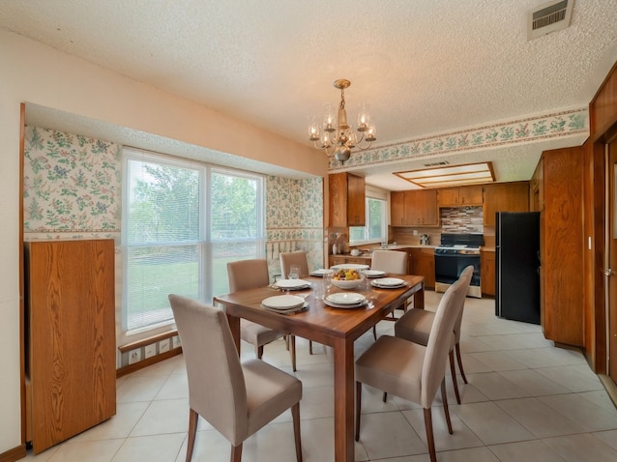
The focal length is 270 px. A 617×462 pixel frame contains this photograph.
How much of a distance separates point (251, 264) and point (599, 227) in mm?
3046

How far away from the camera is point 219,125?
2.62 metres

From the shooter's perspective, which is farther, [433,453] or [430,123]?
[430,123]

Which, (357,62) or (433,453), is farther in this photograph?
(357,62)

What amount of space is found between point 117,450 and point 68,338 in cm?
74

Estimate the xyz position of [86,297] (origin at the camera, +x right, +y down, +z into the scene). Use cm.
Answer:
(-145, 43, 175)

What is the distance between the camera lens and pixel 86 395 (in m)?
1.74

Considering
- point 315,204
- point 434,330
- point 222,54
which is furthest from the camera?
point 315,204

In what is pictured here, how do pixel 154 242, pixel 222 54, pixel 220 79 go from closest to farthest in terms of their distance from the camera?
pixel 222 54
pixel 220 79
pixel 154 242

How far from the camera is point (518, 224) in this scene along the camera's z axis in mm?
3608

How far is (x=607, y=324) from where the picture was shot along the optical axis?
2227 millimetres

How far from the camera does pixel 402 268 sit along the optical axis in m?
3.03

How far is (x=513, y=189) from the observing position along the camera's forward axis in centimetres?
482

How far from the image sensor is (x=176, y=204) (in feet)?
9.26

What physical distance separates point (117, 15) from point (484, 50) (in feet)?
7.01

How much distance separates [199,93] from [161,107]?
1.09ft

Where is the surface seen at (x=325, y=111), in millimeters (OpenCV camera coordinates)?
(161, -1139, 2550)

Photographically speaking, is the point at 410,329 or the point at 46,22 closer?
the point at 46,22

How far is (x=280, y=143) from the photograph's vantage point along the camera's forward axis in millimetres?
3304

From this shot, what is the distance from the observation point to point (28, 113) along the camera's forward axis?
1.74 meters

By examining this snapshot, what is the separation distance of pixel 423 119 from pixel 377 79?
3.35ft

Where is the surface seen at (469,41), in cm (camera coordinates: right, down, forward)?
(96, -114, 160)

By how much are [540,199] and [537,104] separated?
139 centimetres
